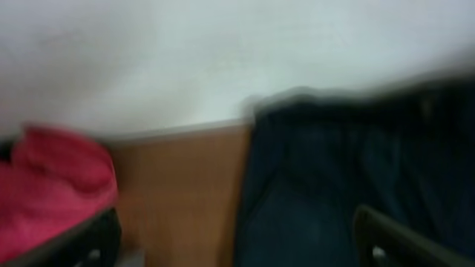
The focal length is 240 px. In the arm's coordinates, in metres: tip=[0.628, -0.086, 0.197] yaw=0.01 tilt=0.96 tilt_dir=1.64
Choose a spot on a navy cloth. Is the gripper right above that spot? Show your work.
Navy cloth: at (378, 153)
Spot straight below the gripper: (250, 248)
Gap right in the picture ~ 0.164 m
Gap up in the picture ~ 0.108 m
Picture right, in the arm's axes = (cos(yaw), sin(yaw)) = (cos(0.01), sin(0.01)) = (1.000, 0.010)
Picture up, in the arm's axes = (-sin(yaw), cos(yaw)) = (-0.010, 1.000)
Move = gap right * picture right + gap up * picture up = 0.164 * (1.000, 0.010) + 0.108 * (-0.010, 1.000) = (0.163, 0.110) m
Goal = tip + move = (0.628, -0.086) + (0.163, 0.110) = (0.791, 0.024) m
Distance to move = sqrt(0.163**2 + 0.110**2) = 0.197 m
Lined up (within 0.02 m)? 0.197 >= 0.02, so no
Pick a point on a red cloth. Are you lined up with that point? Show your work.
Red cloth: at (58, 185)
Spot straight below the gripper: (250, 248)
Gap right in the picture ~ -0.226 m
Gap up in the picture ~ 0.064 m
Picture right, in the arm's axes = (cos(yaw), sin(yaw)) = (cos(0.01), sin(0.01)) = (1.000, 0.010)
Picture up, in the arm's axes = (-sin(yaw), cos(yaw)) = (-0.010, 1.000)
Move = gap right * picture right + gap up * picture up = -0.226 * (1.000, 0.010) + 0.064 * (-0.010, 1.000) = (-0.227, 0.062) m
Goal = tip + move = (0.628, -0.086) + (-0.227, 0.062) = (0.401, -0.024) m
Distance to move = sqrt((-0.227)**2 + 0.062**2) = 0.235 m
Lined up (within 0.02 m)? 0.235 >= 0.02, so no
